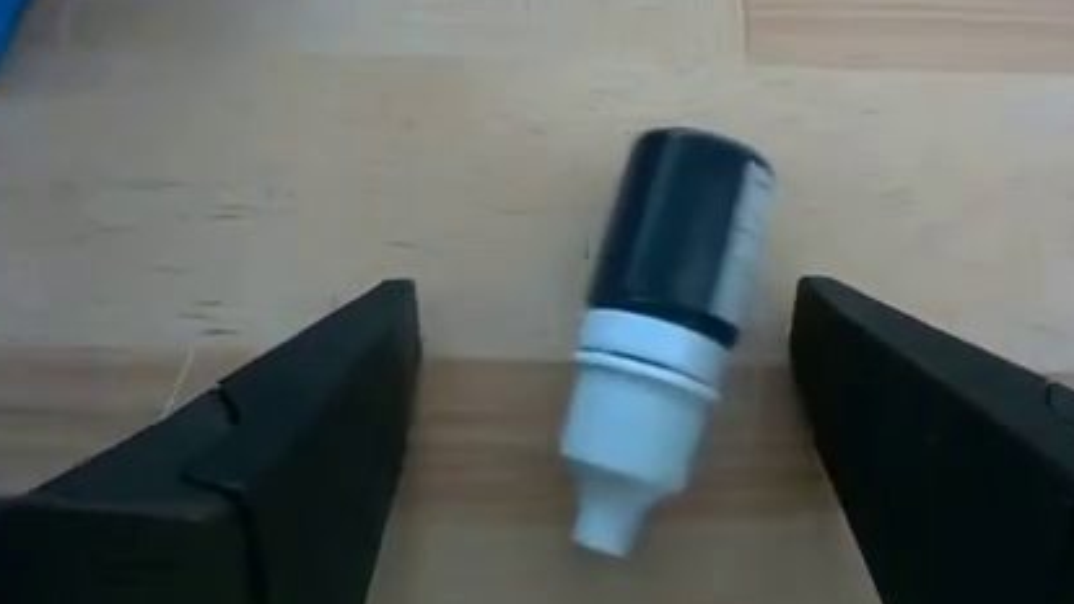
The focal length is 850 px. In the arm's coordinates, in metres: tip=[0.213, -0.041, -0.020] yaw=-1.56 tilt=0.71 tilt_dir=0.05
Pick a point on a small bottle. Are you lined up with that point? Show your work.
Small bottle: at (678, 265)
Where the gripper would land, going straight down: (624, 328)
Offset right in the picture ≈ 0.005 m
Offset up in the picture ≈ 0.004 m
Picture right, in the arm's axes = (cos(yaw), sin(yaw)) = (cos(-1.56), sin(-1.56)) = (0.011, -1.000)
Picture up, in the arm's axes = (-sin(yaw), cos(yaw)) = (1.000, 0.011)
Move = offset right × picture right + offset up × picture up = 0.005 × (0.011, -1.000) + 0.004 × (1.000, 0.011) = (0.004, -0.005) m
New position = tip + move = (0.213, -0.041) + (0.004, -0.005) = (0.217, -0.046) m
Length of the move = √(0.004² + (-0.005)²) = 0.006 m
Lined up (within 0.02 m)? 0.006 < 0.02, so yes
